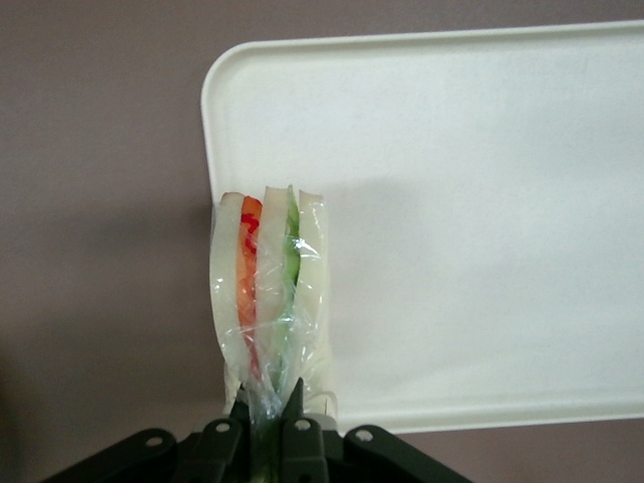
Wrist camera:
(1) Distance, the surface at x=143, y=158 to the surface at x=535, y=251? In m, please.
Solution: about 0.271m
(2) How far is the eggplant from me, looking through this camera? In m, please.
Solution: not in the image
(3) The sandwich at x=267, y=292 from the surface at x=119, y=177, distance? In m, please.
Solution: about 0.173m
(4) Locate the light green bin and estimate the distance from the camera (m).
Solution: no light green bin in this image
